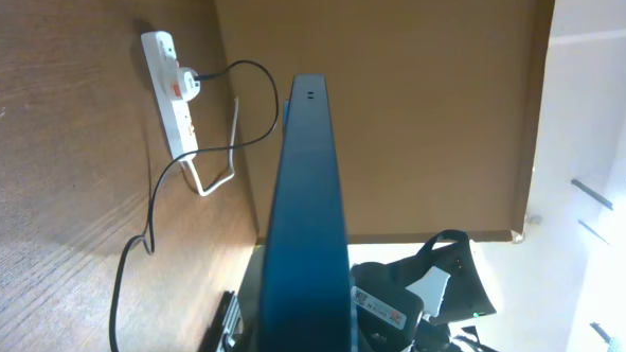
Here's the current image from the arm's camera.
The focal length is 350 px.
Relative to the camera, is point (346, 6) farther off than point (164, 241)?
Yes
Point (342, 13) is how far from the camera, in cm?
~83.3 centimeters
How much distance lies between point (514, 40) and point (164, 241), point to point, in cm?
~87.4 centimeters
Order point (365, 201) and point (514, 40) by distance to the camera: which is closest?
Point (514, 40)
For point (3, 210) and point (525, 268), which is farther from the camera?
Point (525, 268)
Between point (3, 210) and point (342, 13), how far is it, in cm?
~76.7 centimeters
